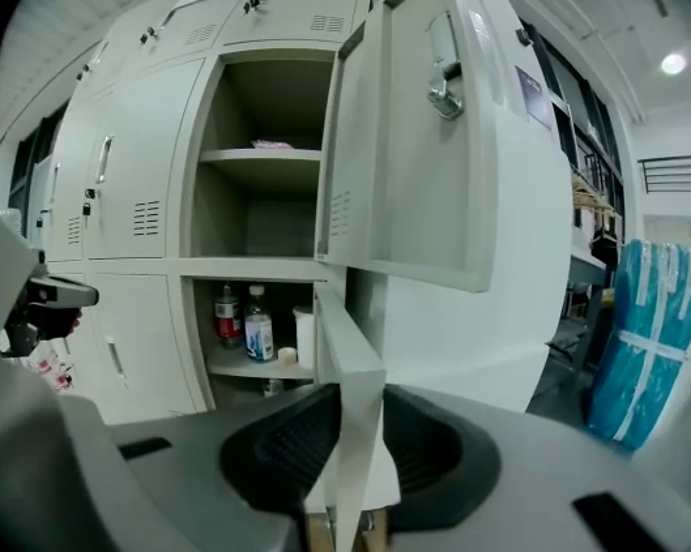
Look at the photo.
- point (365, 398)-to-point (247, 152) depth gap: 0.23m
- depth margin point (362, 146) over point (402, 256): 0.05m
- depth reading for point (410, 366): 0.29m
- farther from lens, point (489, 309) or point (193, 204): Point (193, 204)
- Distance (point (402, 256), point (410, 366)): 0.21m
